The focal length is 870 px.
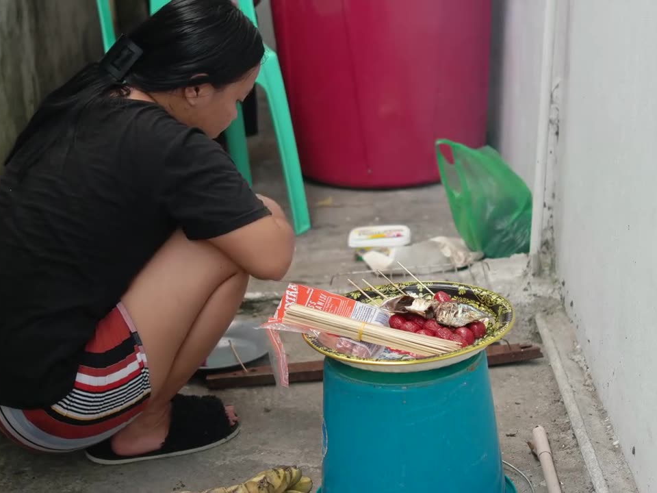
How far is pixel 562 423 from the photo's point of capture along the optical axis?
174 centimetres

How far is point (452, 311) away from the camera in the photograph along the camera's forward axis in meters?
1.40

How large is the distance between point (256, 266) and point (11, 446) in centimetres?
70

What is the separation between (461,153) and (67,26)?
5.76 ft

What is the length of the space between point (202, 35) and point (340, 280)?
1187mm

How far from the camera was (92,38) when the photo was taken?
3.82 m

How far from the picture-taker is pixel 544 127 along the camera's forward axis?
2.10m

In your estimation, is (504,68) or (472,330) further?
(504,68)

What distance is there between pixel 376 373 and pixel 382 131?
1.93 meters

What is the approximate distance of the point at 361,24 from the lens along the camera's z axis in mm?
2982

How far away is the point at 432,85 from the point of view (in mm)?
3077

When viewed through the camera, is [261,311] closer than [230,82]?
No

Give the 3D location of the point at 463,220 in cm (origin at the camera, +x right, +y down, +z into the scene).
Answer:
(40, -8, 254)

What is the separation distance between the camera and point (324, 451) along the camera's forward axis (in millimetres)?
1442

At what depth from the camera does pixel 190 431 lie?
5.75ft

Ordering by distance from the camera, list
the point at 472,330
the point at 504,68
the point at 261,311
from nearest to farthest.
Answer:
the point at 472,330, the point at 261,311, the point at 504,68

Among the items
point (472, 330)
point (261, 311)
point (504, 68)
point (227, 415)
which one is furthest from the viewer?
point (504, 68)

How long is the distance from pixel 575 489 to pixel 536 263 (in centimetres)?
79

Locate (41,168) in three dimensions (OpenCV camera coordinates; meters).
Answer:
(-0.47, -0.13, 1.44)

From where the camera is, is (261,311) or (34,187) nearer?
(34,187)

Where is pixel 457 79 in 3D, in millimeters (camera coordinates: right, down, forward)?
(464, -599, 3106)

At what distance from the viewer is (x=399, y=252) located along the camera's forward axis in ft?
8.47

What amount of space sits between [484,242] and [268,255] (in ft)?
3.78
